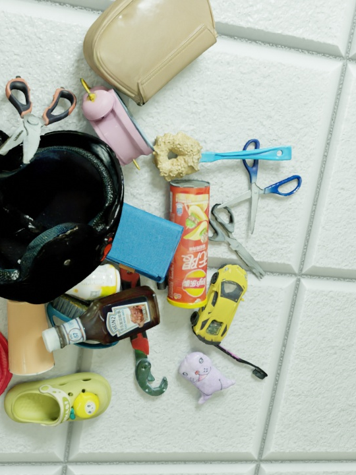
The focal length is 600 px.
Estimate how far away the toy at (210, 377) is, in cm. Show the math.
Opposite edges: (191, 352), (216, 391)
Real size across the view ≈ 8.7 cm
Size in pixels = √((216 - 191)² + (391 - 352)²) = 46 px
Depth = focal length · real size / size in pixels = 600 · 8.7 / 46 = 113.5 cm
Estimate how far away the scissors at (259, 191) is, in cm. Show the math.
Opposite edges: (299, 176), (247, 236)
Real size across the view ≈ 14.2 cm
Size in pixels = √((299 - 247)² + (236 - 176)²) = 79 px
Depth = focal length · real size / size in pixels = 600 · 14.2 / 79 = 107.8 cm
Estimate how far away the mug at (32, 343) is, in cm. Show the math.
Opposite edges: (27, 303), (30, 375)
Real size across the view ≈ 12.2 cm
Size in pixels = √((30 - 27)² + (375 - 303)²) = 72 px
Depth = focal length · real size / size in pixels = 600 · 12.2 / 72 = 101.7 cm
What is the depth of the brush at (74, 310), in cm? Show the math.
Opposite edges: (62, 295), (102, 348)
Real size across the view ≈ 11.5 cm
Size in pixels = √((102 - 62)² + (348 - 295)²) = 66 px
Depth = focal length · real size / size in pixels = 600 · 11.5 / 66 = 104.5 cm
